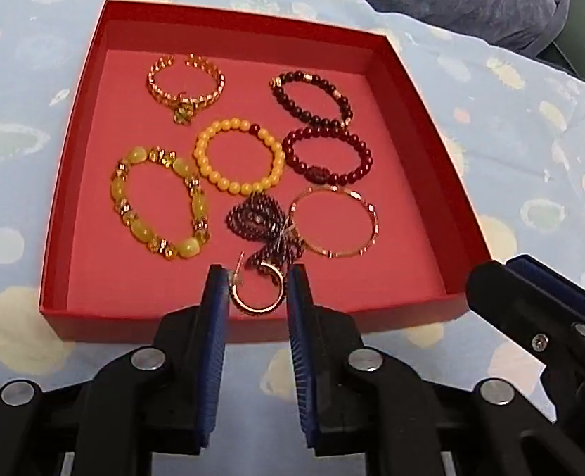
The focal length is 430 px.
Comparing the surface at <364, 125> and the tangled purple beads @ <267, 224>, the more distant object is the surface at <364, 125>.
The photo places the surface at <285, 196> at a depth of 28.3 cm.
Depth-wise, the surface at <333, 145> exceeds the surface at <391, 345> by 7.0 cm.
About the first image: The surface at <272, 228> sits 26.0 cm from the camera.
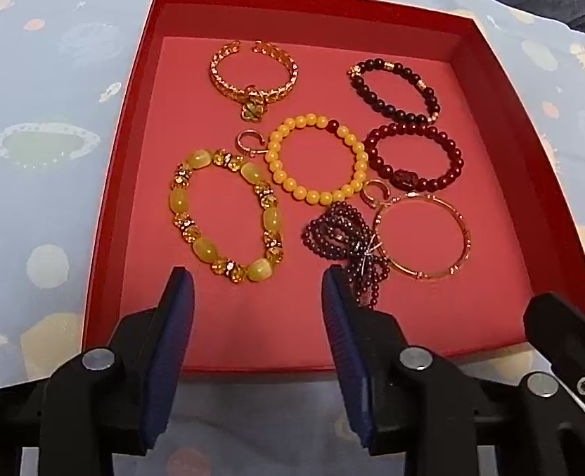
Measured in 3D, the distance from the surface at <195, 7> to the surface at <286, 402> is 25.1 cm.
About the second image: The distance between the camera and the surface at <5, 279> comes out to 18.6 cm.
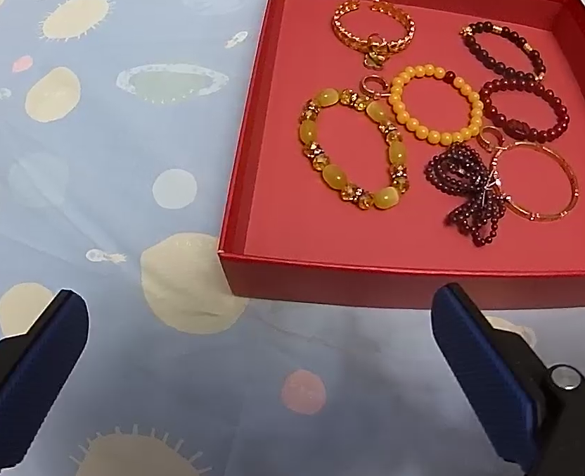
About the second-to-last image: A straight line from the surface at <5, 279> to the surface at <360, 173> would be 20.5 cm long.
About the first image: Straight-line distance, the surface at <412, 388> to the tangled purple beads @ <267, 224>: 19.4 cm.
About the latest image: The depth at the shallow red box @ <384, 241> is 20.8 cm.
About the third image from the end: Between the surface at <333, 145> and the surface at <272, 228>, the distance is 9.8 cm.
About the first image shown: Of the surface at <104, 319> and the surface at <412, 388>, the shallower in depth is the surface at <412, 388>.
